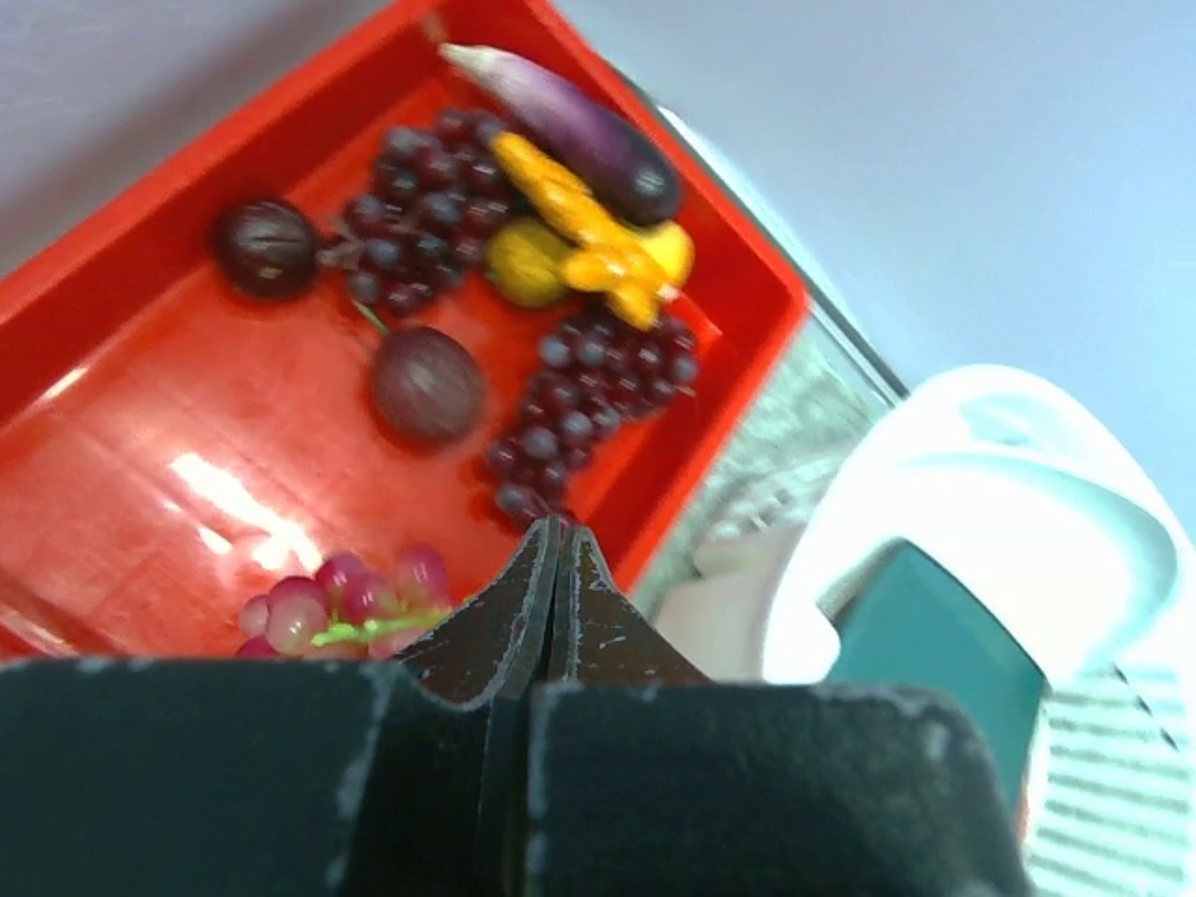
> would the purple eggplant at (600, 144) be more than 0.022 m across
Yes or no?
yes
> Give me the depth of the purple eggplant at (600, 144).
about 41.7 cm
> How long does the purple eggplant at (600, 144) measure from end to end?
about 14.8 cm
